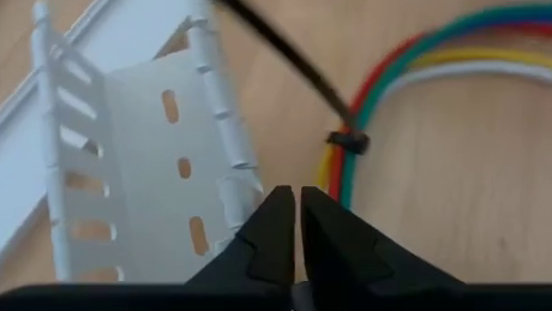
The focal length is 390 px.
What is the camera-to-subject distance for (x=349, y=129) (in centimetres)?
16.9

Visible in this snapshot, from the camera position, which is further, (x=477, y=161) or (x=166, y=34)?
(x=166, y=34)

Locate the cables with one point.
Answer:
(451, 30)

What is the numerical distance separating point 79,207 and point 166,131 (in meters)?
0.042

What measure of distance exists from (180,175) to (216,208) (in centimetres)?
1.8

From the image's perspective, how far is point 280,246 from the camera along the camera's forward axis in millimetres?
72

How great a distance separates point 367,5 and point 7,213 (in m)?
0.199

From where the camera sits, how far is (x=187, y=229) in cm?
13.9

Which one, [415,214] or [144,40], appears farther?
[144,40]

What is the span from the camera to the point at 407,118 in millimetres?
175

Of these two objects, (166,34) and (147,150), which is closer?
(147,150)

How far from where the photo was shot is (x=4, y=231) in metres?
0.170

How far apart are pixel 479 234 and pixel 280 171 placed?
8.4cm

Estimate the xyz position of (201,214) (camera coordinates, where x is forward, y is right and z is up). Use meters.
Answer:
(0.140, -0.027, -0.021)

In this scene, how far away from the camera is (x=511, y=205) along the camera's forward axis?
16.1 cm

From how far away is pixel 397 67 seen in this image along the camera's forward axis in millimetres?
179

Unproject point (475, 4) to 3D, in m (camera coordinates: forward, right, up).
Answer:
(0.191, 0.100, 0.075)

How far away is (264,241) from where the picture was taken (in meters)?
0.073
